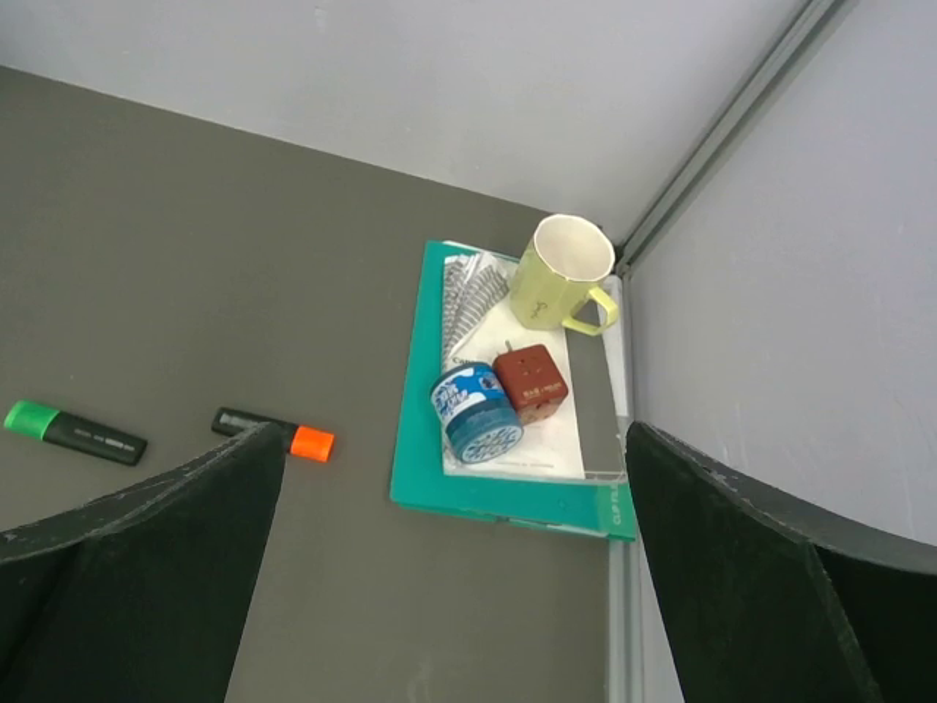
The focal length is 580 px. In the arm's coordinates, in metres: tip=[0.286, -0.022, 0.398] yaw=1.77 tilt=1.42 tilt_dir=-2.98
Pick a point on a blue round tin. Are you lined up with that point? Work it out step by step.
Blue round tin: pixel (476, 412)
Where the gripper would land, going straight down: (344, 616)
Offset right in the picture ~ 0.090 m
Offset up in the picture ~ 0.156 m
Picture right, in the arm's axes = (cos(yaw), sin(yaw)) = (cos(1.77), sin(1.77)) = (-0.198, 0.980)
Picture up, in the arm's axes = (-sin(yaw), cos(yaw)) = (-0.980, -0.198)
Move = offset right * picture right + offset up * picture up = 0.090 * (-0.198, 0.980) + 0.156 * (-0.980, -0.198) = (-0.171, 0.057) m
Target = tip + move = (0.286, -0.022) + (-0.171, 0.057) = (0.115, 0.035) m
Distance to move = sqrt((-0.171)**2 + 0.057**2) = 0.180 m
Lined up (within 0.02 m)? 0.180 >= 0.02, so no
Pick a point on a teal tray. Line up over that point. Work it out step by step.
Teal tray: pixel (498, 491)
Where the gripper would land, going straight down: (344, 616)
Offset right in the picture ~ 0.128 m
Offset up in the picture ~ 0.109 m
Picture right, in the arm's axes = (cos(yaw), sin(yaw)) = (cos(1.77), sin(1.77)) = (-0.198, 0.980)
Picture up, in the arm's axes = (-sin(yaw), cos(yaw)) = (-0.980, -0.198)
Move = offset right * picture right + offset up * picture up = 0.128 * (-0.198, 0.980) + 0.109 * (-0.980, -0.198) = (-0.132, 0.104) m
Target = tip + move = (0.286, -0.022) + (-0.132, 0.104) = (0.154, 0.082) m
Distance to move = sqrt((-0.132)**2 + 0.104**2) = 0.168 m
Lined up before the move (within 0.02 m)? 0.168 >= 0.02, so no
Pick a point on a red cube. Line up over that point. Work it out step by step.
Red cube: pixel (527, 384)
Where the gripper would land, going straight down: (344, 616)
Offset right in the picture ~ 0.141 m
Offset up in the picture ~ 0.193 m
Picture right, in the arm's axes = (cos(yaw), sin(yaw)) = (cos(1.77), sin(1.77)) = (-0.198, 0.980)
Picture up, in the arm's axes = (-sin(yaw), cos(yaw)) = (-0.980, -0.198)
Move = offset right * picture right + offset up * picture up = 0.141 * (-0.198, 0.980) + 0.193 * (-0.980, -0.198) = (-0.217, 0.100) m
Target = tip + move = (0.286, -0.022) + (-0.217, 0.100) = (0.069, 0.078) m
Distance to move = sqrt((-0.217)**2 + 0.100**2) = 0.239 m
Lined up before the move (within 0.02 m)? 0.239 >= 0.02, so no
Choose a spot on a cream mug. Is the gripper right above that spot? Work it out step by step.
Cream mug: pixel (564, 277)
Where the gripper would land, going straight down: (344, 616)
Offset right in the picture ~ 0.162 m
Offset up in the picture ~ 0.280 m
Picture right, in the arm's axes = (cos(yaw), sin(yaw)) = (cos(1.77), sin(1.77)) = (-0.198, 0.980)
Picture up, in the arm's axes = (-sin(yaw), cos(yaw)) = (-0.980, -0.198)
Move = offset right * picture right + offset up * picture up = 0.162 * (-0.198, 0.980) + 0.280 * (-0.980, -0.198) = (-0.306, 0.103) m
Target = tip + move = (0.286, -0.022) + (-0.306, 0.103) = (-0.020, 0.081) m
Distance to move = sqrt((-0.306)**2 + 0.103**2) = 0.323 m
Lined up (within 0.02 m)? 0.323 >= 0.02, so no
